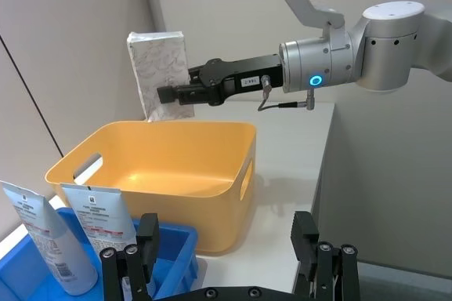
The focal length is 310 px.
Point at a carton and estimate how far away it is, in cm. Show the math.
Pixel: (159, 63)
Opposite edges: (137, 79), (187, 71)
Size in the image = √((187 - 137)² + (79 - 71)²) = 51 px
Physical size ≈ 5.9 cm
Depth = focal length · physical size / size in the image = 310 · 5.9 / 51 = 35.9 cm
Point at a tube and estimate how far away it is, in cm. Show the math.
Pixel: (44, 227)
Opposite edges: (34, 242), (65, 223)
Size in the image = √((65 - 34)² + (242 - 223)²) = 36 px
Physical size ≈ 4.3 cm
Depth = focal length · physical size / size in the image = 310 · 4.3 / 36 = 37.0 cm
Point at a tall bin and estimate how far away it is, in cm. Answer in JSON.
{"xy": [160, 168], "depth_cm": 59.5}
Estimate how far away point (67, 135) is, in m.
0.605
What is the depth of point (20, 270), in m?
0.419
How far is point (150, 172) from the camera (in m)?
0.608
